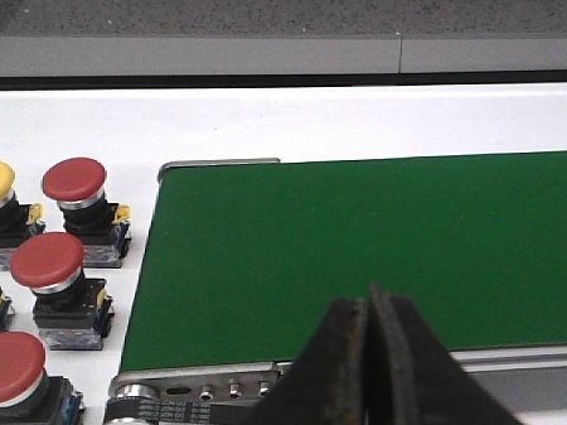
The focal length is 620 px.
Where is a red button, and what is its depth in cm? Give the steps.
Location: (4, 365)
Edge pixels: (3, 333), (3, 401)
Span in pixels = 401 - 333 = 68 px
Physical span ~ 3.5 cm
Distance = focal length * physical span / span in pixels = 620 * 3.5 / 68 = 31.9 cm
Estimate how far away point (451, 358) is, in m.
0.09
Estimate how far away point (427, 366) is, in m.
0.09
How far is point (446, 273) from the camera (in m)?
0.35
